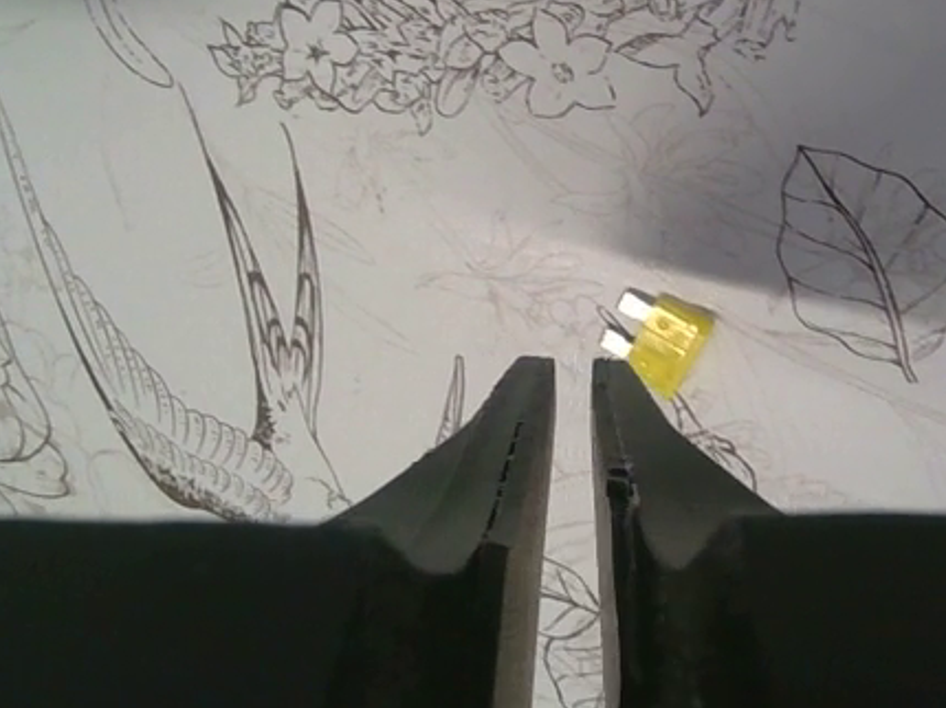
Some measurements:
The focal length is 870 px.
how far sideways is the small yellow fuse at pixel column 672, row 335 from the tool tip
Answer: Approximately 2.4 cm right.
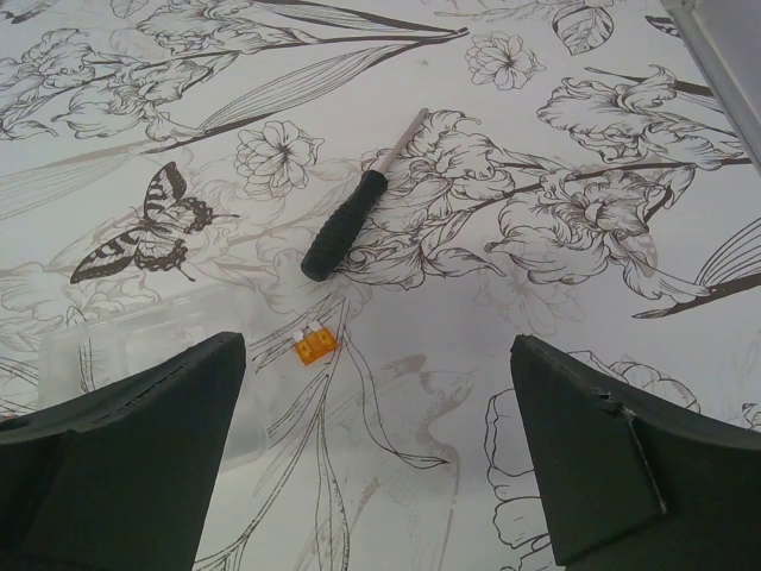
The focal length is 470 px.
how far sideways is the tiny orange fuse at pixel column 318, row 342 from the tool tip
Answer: Approximately 2.6 cm left.
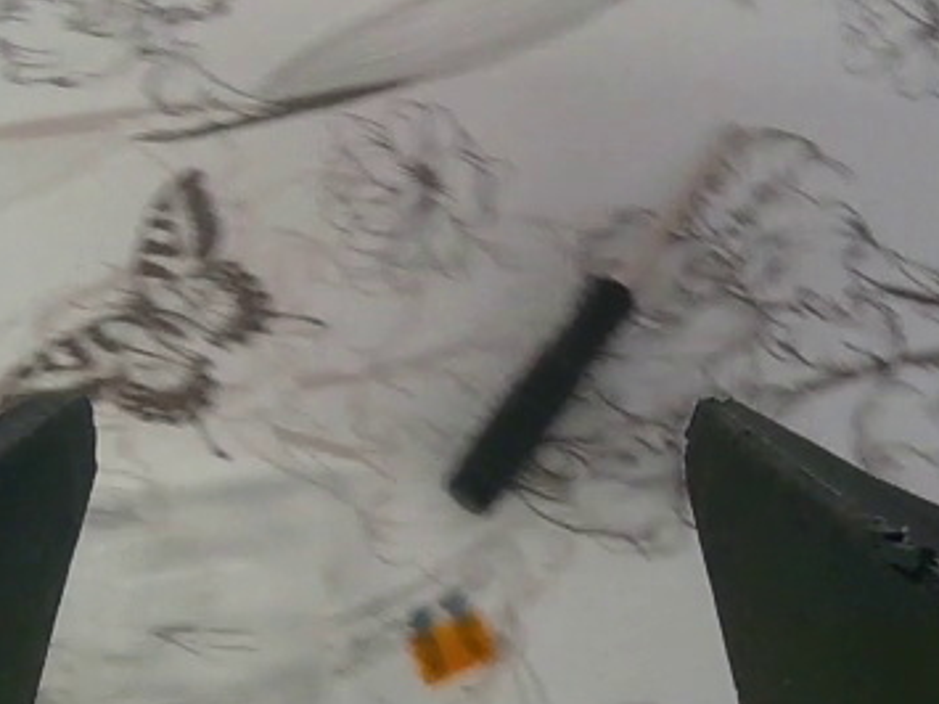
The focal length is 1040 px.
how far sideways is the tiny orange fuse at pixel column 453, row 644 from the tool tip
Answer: Approximately 1.8 cm right.
